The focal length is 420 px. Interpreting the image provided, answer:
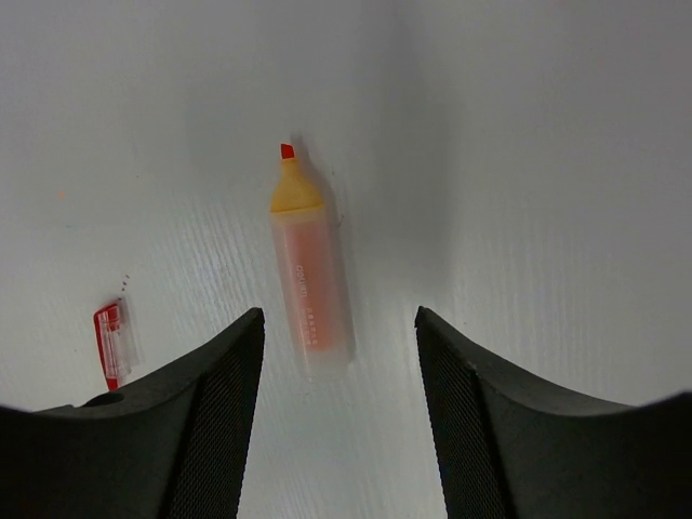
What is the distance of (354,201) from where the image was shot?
18.0 cm

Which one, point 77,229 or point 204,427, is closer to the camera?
point 204,427

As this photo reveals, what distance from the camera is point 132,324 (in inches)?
7.90

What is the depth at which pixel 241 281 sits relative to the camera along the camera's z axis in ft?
0.632

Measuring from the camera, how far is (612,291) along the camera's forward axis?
7.26 inches

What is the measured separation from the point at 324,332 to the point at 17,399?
16.6cm

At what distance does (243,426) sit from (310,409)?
95 millimetres

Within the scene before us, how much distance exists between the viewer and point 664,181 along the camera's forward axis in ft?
0.562

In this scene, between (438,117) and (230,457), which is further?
(438,117)

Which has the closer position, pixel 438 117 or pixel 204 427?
pixel 204 427

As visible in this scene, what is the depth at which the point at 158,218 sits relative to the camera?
0.613ft

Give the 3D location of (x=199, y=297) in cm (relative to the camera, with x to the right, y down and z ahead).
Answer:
(-6.7, 1.7, 19.6)

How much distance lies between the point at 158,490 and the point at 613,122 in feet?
0.632

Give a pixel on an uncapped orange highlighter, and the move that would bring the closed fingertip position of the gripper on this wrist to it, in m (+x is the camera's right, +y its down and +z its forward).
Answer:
[311, 285], offset (-0.012, -0.009, 0.038)

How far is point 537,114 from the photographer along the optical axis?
16.7 centimetres

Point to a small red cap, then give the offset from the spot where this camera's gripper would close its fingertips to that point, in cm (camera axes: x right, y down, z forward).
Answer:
(111,344), offset (-11.0, 2.0, 5.3)

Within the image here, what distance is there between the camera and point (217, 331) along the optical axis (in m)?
0.200

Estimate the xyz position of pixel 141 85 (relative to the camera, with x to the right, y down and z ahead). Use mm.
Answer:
(-84, -72, 173)

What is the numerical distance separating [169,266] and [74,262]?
4.6cm
